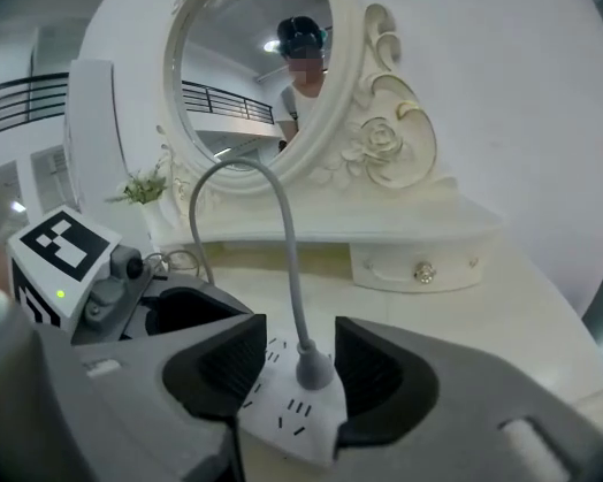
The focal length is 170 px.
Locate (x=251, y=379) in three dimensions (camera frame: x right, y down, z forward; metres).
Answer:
(-0.026, 0.074, 0.078)

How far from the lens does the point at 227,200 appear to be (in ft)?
1.292

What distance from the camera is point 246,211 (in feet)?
1.263

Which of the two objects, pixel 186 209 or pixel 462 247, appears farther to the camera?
pixel 186 209

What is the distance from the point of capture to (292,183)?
318mm

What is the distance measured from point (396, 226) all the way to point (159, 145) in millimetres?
658

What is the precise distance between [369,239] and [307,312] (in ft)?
0.389

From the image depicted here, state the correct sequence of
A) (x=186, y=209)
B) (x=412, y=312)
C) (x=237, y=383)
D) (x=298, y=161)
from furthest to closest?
(x=186, y=209) → (x=298, y=161) → (x=412, y=312) → (x=237, y=383)

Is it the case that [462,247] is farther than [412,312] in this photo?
No

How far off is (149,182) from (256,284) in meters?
0.517

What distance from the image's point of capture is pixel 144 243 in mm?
496

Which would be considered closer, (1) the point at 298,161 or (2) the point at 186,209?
(1) the point at 298,161

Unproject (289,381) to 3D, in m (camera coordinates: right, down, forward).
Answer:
(-0.011, 0.127, 0.134)

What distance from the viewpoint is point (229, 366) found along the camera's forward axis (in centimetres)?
6.4

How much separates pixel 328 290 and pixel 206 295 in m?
0.159

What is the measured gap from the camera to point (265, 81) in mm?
3344

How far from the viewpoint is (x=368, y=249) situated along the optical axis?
0.198m

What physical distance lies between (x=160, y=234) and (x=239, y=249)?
0.345 m

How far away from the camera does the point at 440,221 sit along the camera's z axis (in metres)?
0.158

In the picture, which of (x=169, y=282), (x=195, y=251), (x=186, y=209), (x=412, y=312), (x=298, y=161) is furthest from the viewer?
(x=186, y=209)

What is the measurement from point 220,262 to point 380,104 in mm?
454

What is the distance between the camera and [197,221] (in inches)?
18.48

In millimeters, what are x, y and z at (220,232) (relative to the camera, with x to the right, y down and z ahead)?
(-151, -14, 304)
